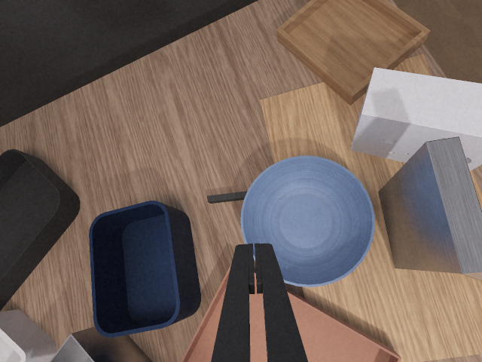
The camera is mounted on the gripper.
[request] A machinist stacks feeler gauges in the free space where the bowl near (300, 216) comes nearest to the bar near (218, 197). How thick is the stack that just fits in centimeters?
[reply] 2.0
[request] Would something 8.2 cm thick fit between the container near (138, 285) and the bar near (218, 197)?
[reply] No
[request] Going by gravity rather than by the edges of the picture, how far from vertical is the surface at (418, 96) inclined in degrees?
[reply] 90
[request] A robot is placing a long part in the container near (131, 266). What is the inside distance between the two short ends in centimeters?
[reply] 15.3
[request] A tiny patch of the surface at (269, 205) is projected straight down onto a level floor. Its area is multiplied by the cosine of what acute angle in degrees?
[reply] 36
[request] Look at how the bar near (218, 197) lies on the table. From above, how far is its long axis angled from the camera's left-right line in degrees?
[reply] 4
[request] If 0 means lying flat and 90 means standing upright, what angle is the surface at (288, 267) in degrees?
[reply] 48
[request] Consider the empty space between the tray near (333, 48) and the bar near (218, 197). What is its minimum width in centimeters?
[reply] 20.4
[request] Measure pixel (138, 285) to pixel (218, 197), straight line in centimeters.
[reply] 18.4
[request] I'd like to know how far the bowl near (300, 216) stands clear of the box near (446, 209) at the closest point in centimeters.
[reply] 2.0
